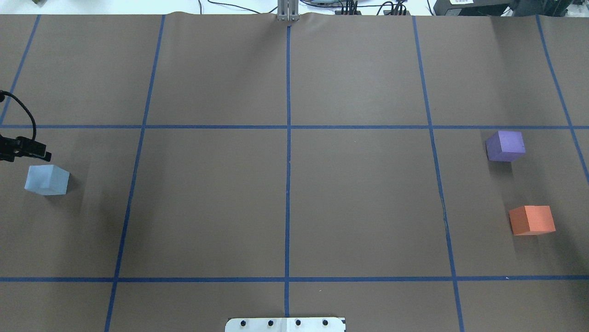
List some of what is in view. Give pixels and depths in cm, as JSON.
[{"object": "blue tape line", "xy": [2, 279], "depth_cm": 74.3}, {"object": "blue tape line", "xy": [575, 142], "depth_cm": 89.4}, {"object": "orange foam block", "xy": [525, 220], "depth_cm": 75.5}, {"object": "black background equipment", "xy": [519, 8], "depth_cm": 114.3}, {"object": "purple foam block", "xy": [503, 145], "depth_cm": 82.2}, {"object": "white metal base plate", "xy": [288, 324], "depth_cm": 71.0}]
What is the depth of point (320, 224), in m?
0.804
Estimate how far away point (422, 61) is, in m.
0.983
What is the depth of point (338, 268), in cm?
76.6
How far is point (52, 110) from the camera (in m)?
0.905
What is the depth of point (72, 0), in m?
1.196
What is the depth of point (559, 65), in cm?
98.3
